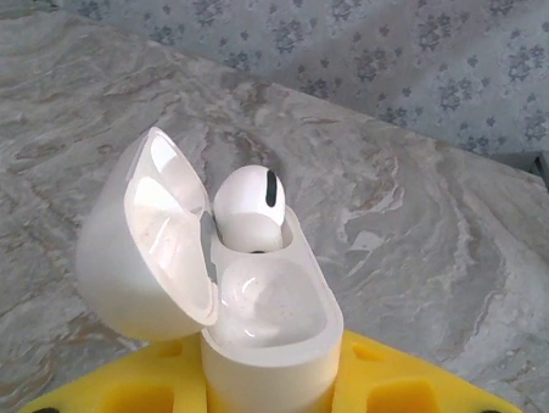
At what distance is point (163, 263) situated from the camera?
6.4cm

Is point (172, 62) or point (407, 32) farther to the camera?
point (407, 32)

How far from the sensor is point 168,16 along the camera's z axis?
651 mm

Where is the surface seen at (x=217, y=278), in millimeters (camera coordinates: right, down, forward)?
(-9, 11, 77)

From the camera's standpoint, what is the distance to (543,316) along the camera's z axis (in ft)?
1.279

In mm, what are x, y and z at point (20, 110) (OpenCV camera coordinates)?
(-226, -86, 412)

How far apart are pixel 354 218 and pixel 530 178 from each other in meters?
0.274

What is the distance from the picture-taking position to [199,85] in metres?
0.528

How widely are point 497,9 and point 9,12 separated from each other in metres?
0.578

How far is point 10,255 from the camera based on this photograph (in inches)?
11.79

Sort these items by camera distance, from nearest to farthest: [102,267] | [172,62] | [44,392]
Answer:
[102,267]
[44,392]
[172,62]

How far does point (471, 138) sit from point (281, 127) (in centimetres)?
29.6

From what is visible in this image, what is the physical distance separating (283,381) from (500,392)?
12.36 inches

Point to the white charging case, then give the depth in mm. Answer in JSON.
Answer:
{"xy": [273, 366], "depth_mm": 63}

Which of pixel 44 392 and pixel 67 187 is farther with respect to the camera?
pixel 67 187

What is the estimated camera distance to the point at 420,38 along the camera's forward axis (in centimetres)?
59.0

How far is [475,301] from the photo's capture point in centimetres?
38.2

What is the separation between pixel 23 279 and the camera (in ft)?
0.950
